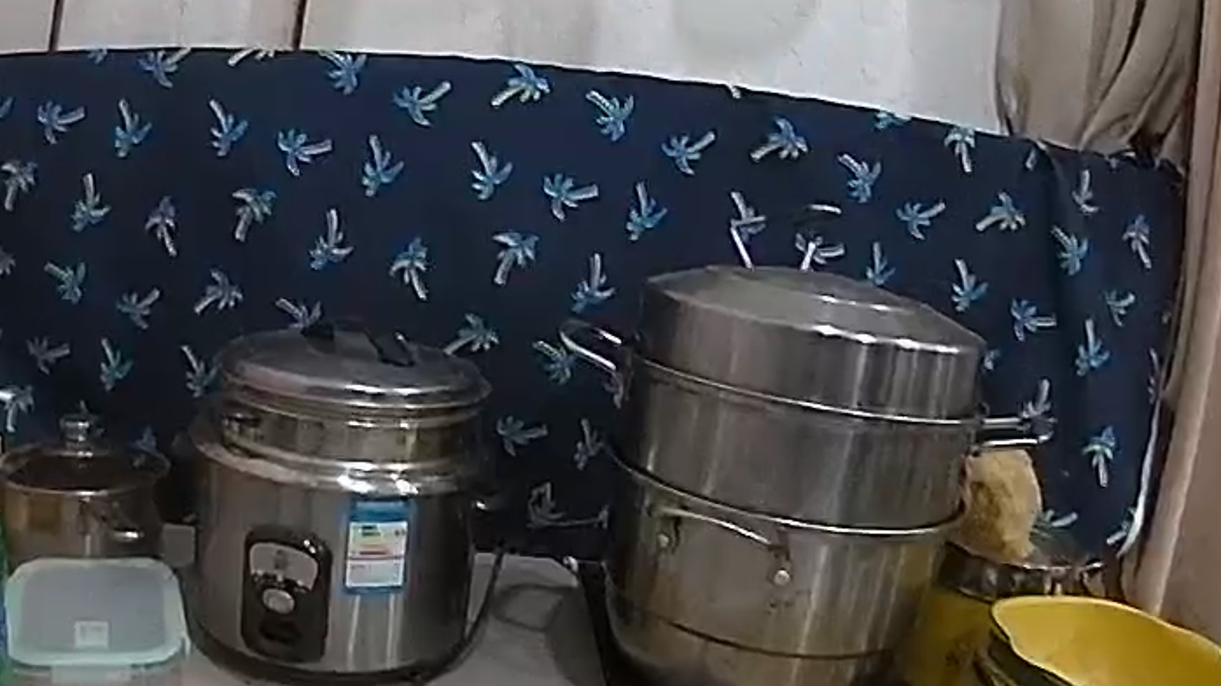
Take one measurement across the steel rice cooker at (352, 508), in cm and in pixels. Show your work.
True size ≈ 22.8 cm
Edge pixels: (195, 505), (473, 512)
Size in the image = sqrt((473 - 195)^2 + (512 - 505)^2) = 278 px
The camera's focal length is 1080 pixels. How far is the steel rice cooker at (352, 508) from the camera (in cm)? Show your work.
Distance from the camera = focal length * true size / size in the image = 1080 * 22.8 / 278 = 88.6 cm
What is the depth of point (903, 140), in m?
1.05
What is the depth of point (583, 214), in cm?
104.3
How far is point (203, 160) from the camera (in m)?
1.00
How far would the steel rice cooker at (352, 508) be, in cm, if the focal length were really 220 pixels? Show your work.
Distance from the camera = focal length * true size / size in the image = 220 * 22.8 / 278 = 18.0 cm
